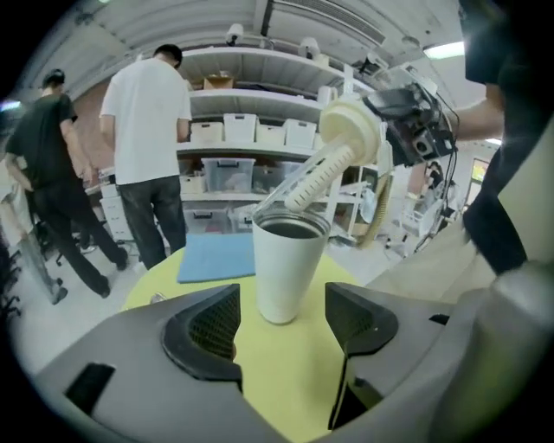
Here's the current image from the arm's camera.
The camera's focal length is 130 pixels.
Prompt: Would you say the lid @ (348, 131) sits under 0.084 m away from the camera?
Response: no

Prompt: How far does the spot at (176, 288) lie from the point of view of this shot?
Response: 0.206 m

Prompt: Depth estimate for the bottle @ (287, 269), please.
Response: 0.125 m

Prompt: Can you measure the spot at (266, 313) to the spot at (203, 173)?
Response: 1.367 m

